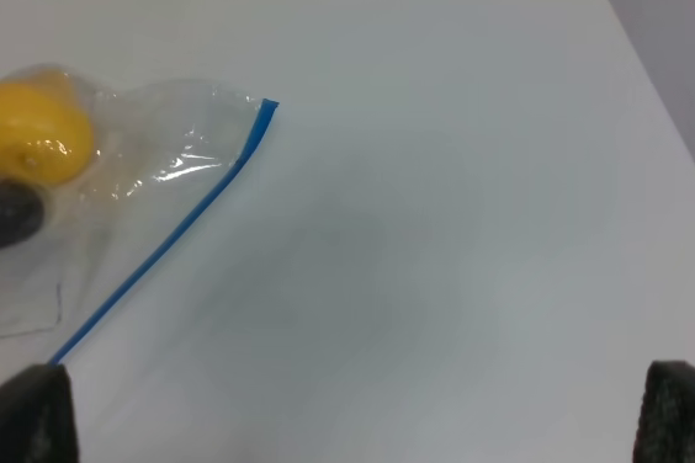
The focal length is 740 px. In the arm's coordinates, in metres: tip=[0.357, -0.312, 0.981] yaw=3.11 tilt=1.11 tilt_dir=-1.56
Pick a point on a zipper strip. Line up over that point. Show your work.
Zipper strip: pixel (169, 241)
Going straight down, the gripper lands: below the image
Offset right in the image ≈ -0.128 m
Offset up in the image ≈ 0.257 m
Image right, in the arm's axes = (cos(yaw), sin(yaw)) = (cos(3.11), sin(3.11)) = (-1.000, 0.032)
Image up, in the arm's axes = (-sin(yaw), cos(yaw)) = (-0.032, -1.000)
Move = offset right × image right + offset up × image up = -0.128 × (-1.000, 0.032) + 0.257 × (-0.032, -1.000) = (0.120, -0.261) m
New position = tip + move = (0.357, -0.312) + (0.120, -0.261) = (0.477, -0.573) m
Distance to move = √(0.120² + (-0.261)²) = 0.287 m
Lined up to begin with (within 0.02 m)? 0.287 ≥ 0.02, so no
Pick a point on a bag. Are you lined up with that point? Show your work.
Bag: pixel (120, 191)
Going straight down, the gripper lands: below the image
Offset right in the image ≈ -0.170 m
Offset up in the image ≈ 0.308 m
Image right, in the arm's axes = (cos(yaw), sin(yaw)) = (cos(3.11), sin(3.11)) = (-1.000, 0.032)
Image up, in the arm's axes = (-sin(yaw), cos(yaw)) = (-0.032, -1.000)
Move = offset right × image right + offset up × image up = -0.170 × (-1.000, 0.032) + 0.308 × (-0.032, -1.000) = (0.160, -0.313) m
New position = tip + move = (0.357, -0.312) + (0.160, -0.313) = (0.517, -0.625) m
Distance to move = √(0.160² + (-0.313)²) = 0.352 m
Lined up (within 0.02 m)? 0.352 ≥ 0.02, so no
